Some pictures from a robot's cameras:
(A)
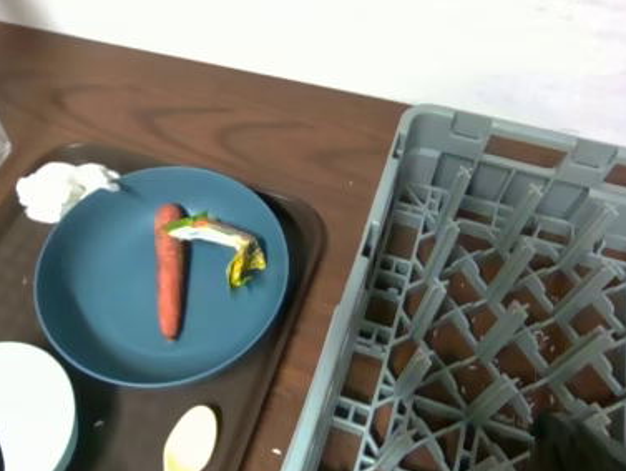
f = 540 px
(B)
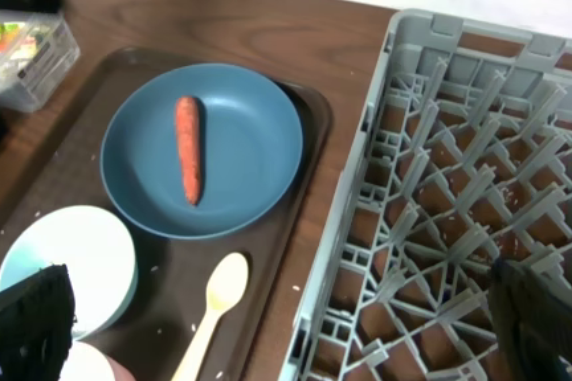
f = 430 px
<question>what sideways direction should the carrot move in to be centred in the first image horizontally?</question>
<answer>right</answer>
